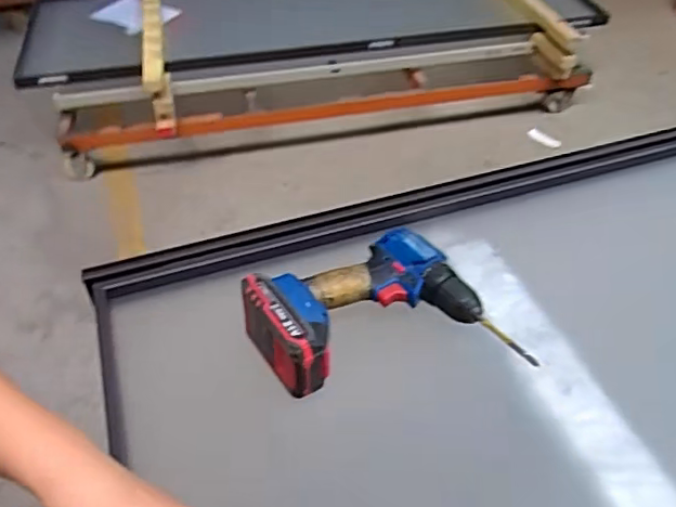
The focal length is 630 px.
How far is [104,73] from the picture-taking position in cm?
214.3

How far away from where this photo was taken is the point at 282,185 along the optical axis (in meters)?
2.30

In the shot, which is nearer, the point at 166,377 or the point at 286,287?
the point at 286,287

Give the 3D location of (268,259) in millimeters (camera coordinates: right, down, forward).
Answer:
(-85, 7, 768)

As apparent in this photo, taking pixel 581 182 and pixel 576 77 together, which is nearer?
pixel 581 182

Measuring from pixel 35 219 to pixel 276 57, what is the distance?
1.02 meters

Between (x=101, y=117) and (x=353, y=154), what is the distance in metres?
0.92

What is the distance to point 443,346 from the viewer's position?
68.2 centimetres

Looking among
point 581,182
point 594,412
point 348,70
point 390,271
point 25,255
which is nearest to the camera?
point 594,412

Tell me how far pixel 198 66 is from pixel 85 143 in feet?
1.57

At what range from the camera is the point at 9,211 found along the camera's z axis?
7.135ft

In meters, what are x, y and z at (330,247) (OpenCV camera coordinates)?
(-0.009, -0.007, 0.787)

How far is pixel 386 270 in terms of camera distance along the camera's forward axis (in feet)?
2.25

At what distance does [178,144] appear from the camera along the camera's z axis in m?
2.43

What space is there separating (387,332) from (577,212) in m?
0.35

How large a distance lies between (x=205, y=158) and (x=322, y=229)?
1726 millimetres

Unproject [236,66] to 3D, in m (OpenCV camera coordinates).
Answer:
(-0.365, -0.673, 2.259)

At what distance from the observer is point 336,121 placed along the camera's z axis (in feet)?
7.94

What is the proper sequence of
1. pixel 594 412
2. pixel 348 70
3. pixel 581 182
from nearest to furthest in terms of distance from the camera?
pixel 594 412, pixel 581 182, pixel 348 70

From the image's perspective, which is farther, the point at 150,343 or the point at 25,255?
the point at 25,255

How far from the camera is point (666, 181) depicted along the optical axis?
0.90 metres

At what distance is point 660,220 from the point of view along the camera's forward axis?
0.89 meters

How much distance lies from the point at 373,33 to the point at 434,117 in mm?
528
